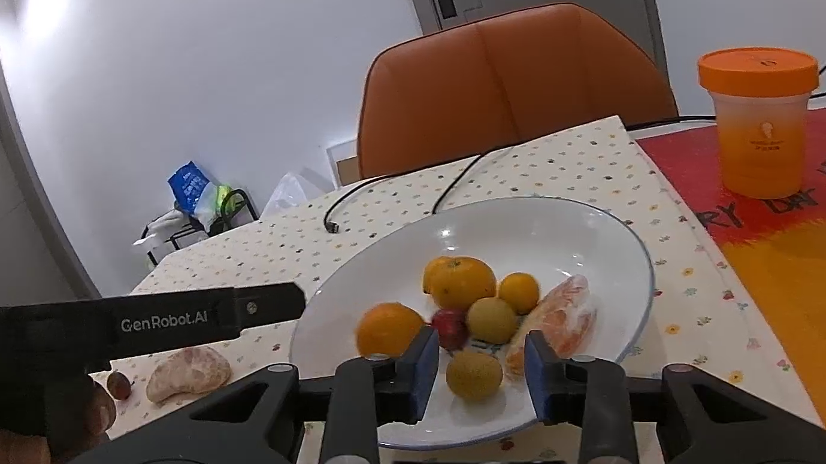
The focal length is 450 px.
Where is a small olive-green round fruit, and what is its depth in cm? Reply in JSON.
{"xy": [474, 375], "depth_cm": 19.9}
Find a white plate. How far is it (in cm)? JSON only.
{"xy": [554, 239], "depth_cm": 28.6}
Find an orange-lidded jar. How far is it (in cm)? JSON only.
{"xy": [761, 88], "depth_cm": 24.8}
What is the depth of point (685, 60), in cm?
134.9
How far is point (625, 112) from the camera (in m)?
0.615
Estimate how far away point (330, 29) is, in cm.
150.4
